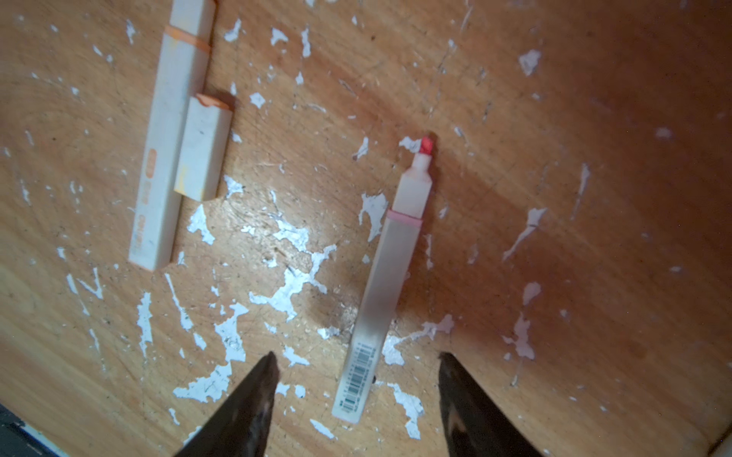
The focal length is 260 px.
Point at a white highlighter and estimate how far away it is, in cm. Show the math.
Position in the image: (400, 234)
Edges: (345, 420), (428, 138)
Span in the image = sqrt((428 - 345)**2 + (420 - 138)**2) = 294 px
True span ~ 12.0 cm
Distance = focal length * true span / span in the image = 260 * 12.0 / 294 = 10.6 cm
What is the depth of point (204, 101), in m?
0.098
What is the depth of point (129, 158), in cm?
11.6
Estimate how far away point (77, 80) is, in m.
0.112
